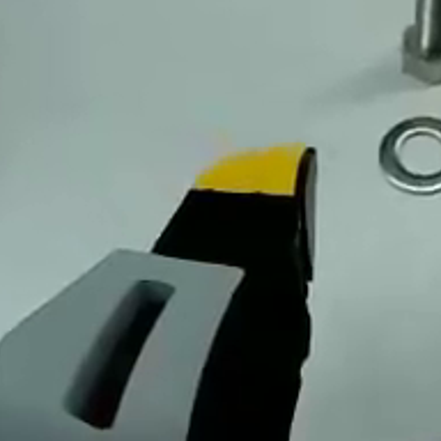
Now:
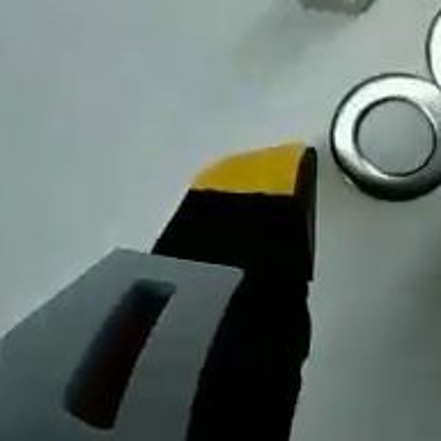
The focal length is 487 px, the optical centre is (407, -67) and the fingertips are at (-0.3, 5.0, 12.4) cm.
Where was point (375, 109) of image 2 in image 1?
[418, 135]
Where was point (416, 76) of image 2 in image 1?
out of view
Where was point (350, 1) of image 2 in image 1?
[432, 72]
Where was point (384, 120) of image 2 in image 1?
[420, 144]
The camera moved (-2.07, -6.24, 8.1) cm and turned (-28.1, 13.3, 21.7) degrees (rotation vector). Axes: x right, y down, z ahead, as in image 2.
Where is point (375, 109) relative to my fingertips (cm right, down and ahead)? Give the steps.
Match in image 1: (418, 135)
Lens distortion: noticeable, but triangulation still works here
Without the rotation = (418, 135) rotated by (28.1, -13.3, -21.7) degrees = (333, -105)
Shift in y = -105 - 109 = -214 px
Pixels from centre = -105 - (-67) = -38 px
Depth = (focal length * move down - pixels from centre * move ahead) / shift = (487 * (-6.24) - (-38) * 8.1) / (-214) = (-3038.88 - (-307.8)) / (-214) = -2731.08 / (-214) = 12.8 cm
Right of the camera ≈ -0.9 cm
Down from the camera ≈ 4.8 cm
From the fingertips = (right, down, depth) - fingertips = (-0.9, 4.8, 12.8) - (-0.3, 5.0, 12.4) = (-0.6, -0.2, 0.4) cm
Is that point where the fingertips would close? yes
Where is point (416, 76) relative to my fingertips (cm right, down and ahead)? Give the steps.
Match in image 1: out of view, so can't triangulate
Depth ≈ 13.5 cm
Right of the camera = (x - centre x) * depth / focal length = (416 - 407) * 13.5 / 487 = 0.2 cm
Down from the camera = (y - centre y) * depth / focal length = (76 - (-67)) * 13.5 / 487 = 4.0 cm
From the fingertips = (right, down, depth) - fingertips = (0.2, 4.0, 13.5) - (-0.3, 5.0, 12.4) = (0.5, -1.0, 1.1) cm
Is that point where the fingertips would close? maybe
